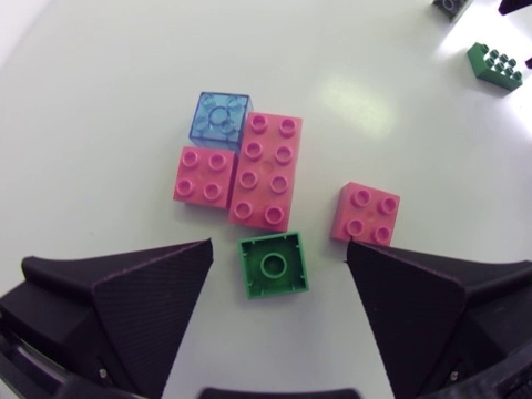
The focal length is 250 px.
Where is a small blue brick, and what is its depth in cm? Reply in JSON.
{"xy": [221, 116], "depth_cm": 14.0}
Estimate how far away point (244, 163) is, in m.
0.13
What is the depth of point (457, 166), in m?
0.15
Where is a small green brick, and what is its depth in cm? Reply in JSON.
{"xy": [274, 266], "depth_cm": 12.6}
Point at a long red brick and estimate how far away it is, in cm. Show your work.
Position in the image: (266, 172)
Edge pixels: (256, 227), (275, 114)
Size in pixels = sqrt((275 - 256)^2 + (227 - 114)^2) = 115 px
Physical size ≈ 6.2 cm
Depth = focal length * physical size / size in pixels = 250 * 6.2 / 115 = 13.5 cm
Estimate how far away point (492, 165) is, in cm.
15.0
